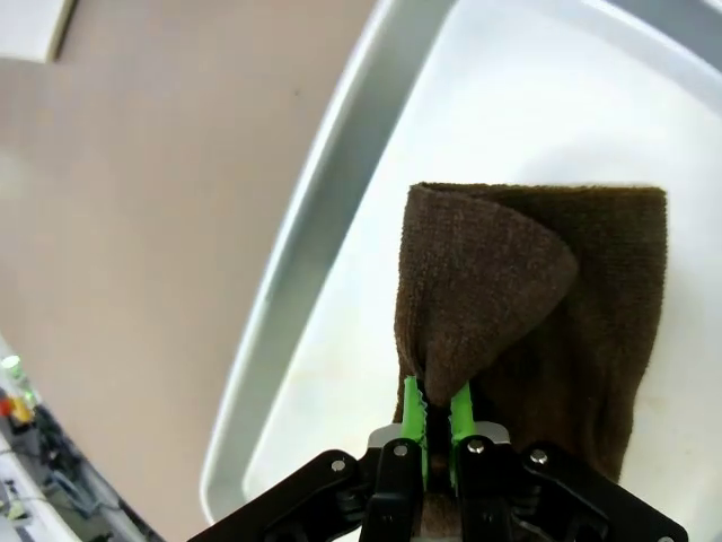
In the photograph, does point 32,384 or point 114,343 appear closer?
point 114,343

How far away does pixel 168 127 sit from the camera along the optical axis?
7.78 inches

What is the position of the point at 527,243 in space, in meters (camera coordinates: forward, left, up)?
(0.104, -0.046, 0.011)

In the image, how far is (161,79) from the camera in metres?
0.194

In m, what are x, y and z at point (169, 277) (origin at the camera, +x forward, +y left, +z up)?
(0.217, 0.104, 0.003)

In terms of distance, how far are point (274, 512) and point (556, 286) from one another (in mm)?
91

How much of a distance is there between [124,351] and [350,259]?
186 millimetres

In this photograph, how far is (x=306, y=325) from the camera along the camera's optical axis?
0.184 metres

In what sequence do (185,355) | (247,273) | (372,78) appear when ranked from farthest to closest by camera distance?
1. (185,355)
2. (247,273)
3. (372,78)

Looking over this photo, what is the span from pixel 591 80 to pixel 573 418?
0.124 m

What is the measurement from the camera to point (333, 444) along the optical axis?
0.634ft

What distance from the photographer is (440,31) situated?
13.5 cm

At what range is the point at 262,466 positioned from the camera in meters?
0.218

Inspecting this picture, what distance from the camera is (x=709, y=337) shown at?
11.6 cm

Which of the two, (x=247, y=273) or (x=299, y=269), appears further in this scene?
(x=247, y=273)

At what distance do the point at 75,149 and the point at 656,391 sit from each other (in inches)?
14.48

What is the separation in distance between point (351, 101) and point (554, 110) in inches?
2.87

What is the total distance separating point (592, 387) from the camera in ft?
0.428

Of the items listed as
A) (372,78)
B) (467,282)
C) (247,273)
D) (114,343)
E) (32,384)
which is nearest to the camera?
(467,282)

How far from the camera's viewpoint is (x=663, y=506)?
131 millimetres

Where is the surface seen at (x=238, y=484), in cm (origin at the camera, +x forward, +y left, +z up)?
(22.8, 7.2, -12.5)

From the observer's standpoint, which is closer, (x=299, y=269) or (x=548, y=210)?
(x=548, y=210)
